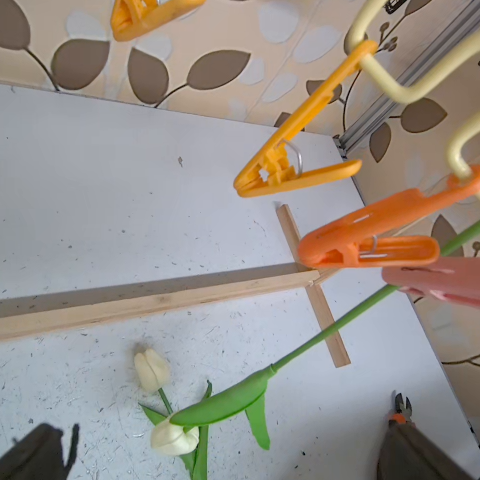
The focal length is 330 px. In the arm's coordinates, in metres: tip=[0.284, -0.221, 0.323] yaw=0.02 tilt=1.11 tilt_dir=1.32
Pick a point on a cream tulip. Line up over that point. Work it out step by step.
Cream tulip: at (152, 368)
Going straight down, the gripper lands at: (77, 469)
Gap right in the image ≈ 0.060 m
Gap up in the image ≈ 0.095 m
Image right, in the arm's axes = (cos(yaw), sin(yaw)) = (cos(0.02), sin(0.02)) = (1.000, 0.020)
Image up, in the arm's axes = (-sin(yaw), cos(yaw)) = (-0.020, 1.000)
Move = gap right * image right + gap up * image up = 0.060 * (1.000, 0.020) + 0.095 * (-0.020, 1.000) = (0.058, 0.096) m
Target = tip + move = (0.284, -0.221) + (0.058, 0.096) = (0.342, -0.125) m
Distance to move = sqrt(0.058^2 + 0.096^2) = 0.112 m
Lined up before the move (within 0.02 m)? 0.112 >= 0.02, so no
